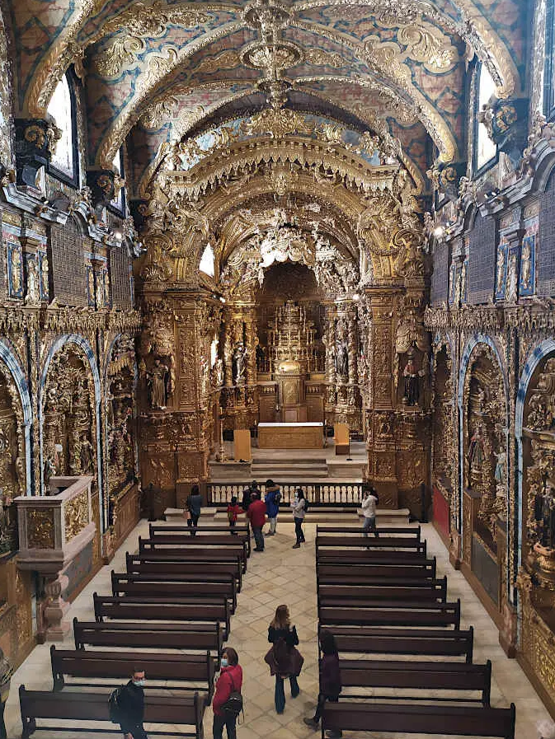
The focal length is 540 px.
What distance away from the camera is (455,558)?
11991 millimetres

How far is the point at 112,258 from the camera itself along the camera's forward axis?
43.8 feet

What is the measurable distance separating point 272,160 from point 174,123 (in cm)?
281

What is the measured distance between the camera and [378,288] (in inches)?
603

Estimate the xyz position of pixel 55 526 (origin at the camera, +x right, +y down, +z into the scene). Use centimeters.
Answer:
(-340, 241, 834)

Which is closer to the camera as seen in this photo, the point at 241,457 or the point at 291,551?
the point at 291,551

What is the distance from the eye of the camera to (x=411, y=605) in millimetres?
9058

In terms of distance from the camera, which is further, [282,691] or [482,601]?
[482,601]

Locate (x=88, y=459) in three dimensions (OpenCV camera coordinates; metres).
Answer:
(-4.09, 1.94, 11.79)

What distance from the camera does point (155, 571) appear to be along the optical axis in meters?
10.6

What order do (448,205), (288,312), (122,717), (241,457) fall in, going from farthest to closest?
1. (288,312)
2. (241,457)
3. (448,205)
4. (122,717)

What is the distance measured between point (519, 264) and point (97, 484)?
959cm

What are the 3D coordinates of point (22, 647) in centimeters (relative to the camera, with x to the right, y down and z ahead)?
(-408, 445, 876)

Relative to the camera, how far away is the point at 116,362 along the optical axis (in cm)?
1335

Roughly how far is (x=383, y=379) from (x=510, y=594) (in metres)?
7.63

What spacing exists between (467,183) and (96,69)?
26.3ft

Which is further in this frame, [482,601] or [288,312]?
[288,312]

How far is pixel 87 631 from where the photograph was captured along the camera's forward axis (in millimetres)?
8533

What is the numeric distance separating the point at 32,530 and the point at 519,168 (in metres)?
9.05

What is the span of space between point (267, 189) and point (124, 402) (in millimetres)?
7567

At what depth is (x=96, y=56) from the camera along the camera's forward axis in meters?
11.0

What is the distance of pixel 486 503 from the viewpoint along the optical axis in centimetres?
1082

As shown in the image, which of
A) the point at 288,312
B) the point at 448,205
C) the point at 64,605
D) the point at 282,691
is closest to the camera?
the point at 282,691
